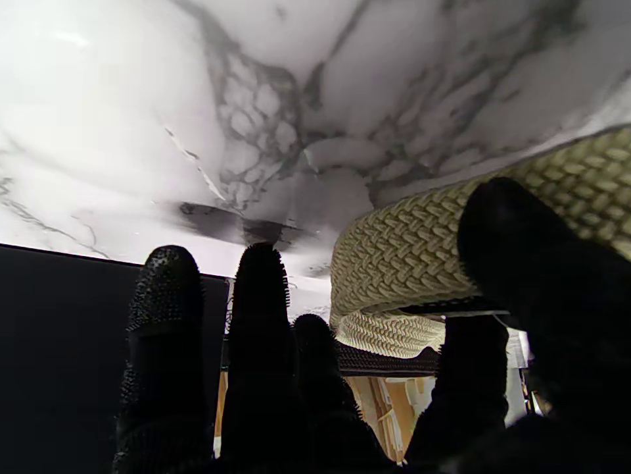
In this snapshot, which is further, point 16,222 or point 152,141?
point 16,222

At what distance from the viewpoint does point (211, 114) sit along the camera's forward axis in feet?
0.272

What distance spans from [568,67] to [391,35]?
37 millimetres

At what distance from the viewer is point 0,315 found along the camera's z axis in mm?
142

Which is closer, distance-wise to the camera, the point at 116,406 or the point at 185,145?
the point at 185,145

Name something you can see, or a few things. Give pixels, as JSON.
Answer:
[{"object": "tan roll", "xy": [620, 178]}]

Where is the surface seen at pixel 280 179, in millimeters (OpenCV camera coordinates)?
(-10, -17, 106)

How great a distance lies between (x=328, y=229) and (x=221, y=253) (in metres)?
0.053

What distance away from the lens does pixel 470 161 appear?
9.6cm

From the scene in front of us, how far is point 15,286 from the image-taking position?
5.78 inches

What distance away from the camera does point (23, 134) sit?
0.090 meters

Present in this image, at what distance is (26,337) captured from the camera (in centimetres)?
14.3

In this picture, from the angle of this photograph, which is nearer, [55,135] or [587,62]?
[587,62]

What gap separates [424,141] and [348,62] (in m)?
0.031

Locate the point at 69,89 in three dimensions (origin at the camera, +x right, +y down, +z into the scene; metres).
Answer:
(-0.050, -0.030, 0.077)

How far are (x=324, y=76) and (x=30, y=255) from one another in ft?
0.485

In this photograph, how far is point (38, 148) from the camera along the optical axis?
0.311 feet

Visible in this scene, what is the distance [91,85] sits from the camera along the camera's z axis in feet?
0.249
